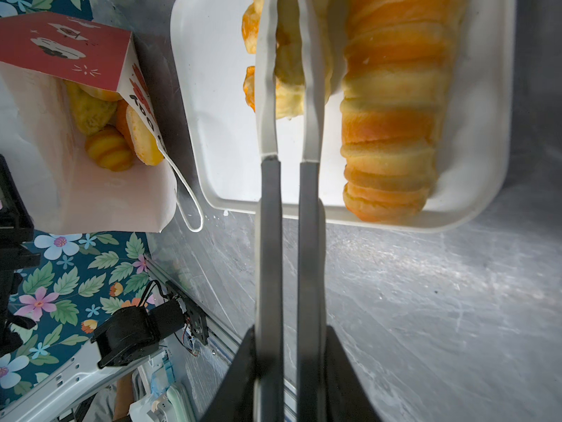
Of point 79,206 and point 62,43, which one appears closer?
point 62,43

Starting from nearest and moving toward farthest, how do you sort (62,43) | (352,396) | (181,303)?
(352,396) → (62,43) → (181,303)

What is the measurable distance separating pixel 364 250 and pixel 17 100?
36.8 centimetres

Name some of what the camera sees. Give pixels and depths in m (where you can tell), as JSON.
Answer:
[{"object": "ribbed bun", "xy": [108, 151], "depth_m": 0.399}, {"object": "pale pastry", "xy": [287, 83]}, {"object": "long ribbed loaf", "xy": [387, 120], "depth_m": 0.110}]

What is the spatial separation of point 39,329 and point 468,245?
92.6 cm

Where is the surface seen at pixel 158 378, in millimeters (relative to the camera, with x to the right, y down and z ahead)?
(-423, 544, 850)

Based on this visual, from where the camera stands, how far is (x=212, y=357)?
47.9 centimetres

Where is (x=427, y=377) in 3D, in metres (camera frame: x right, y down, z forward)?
(0.101, 0.108, 0.163)

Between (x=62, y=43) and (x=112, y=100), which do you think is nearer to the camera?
(x=62, y=43)

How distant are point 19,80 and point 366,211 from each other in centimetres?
37.6

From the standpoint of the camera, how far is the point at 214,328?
1.467 feet

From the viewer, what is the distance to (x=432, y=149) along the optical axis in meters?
0.110

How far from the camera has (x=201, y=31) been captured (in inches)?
9.98

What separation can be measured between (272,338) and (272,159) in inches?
2.26

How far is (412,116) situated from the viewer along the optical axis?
0.105m

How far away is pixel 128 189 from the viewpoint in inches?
15.07

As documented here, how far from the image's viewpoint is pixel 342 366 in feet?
0.237

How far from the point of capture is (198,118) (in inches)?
11.94
